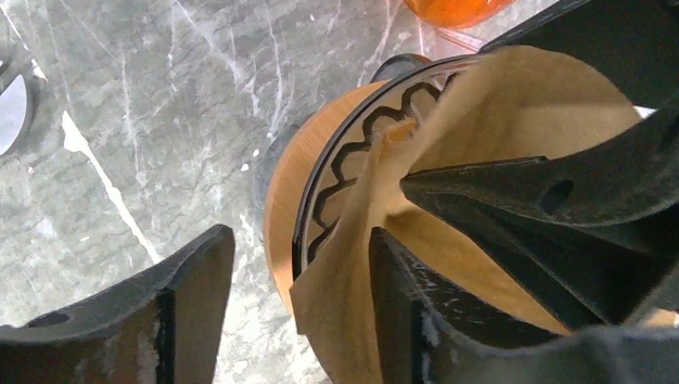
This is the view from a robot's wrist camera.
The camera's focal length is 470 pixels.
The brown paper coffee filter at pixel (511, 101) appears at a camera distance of 134 mm.
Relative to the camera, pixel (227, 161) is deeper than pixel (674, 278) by 182 mm.
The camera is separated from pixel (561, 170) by 105 mm.
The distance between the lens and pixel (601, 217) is 87 mm.
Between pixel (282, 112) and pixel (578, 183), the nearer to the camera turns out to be pixel (578, 183).
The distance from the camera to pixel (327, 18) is 280 mm.
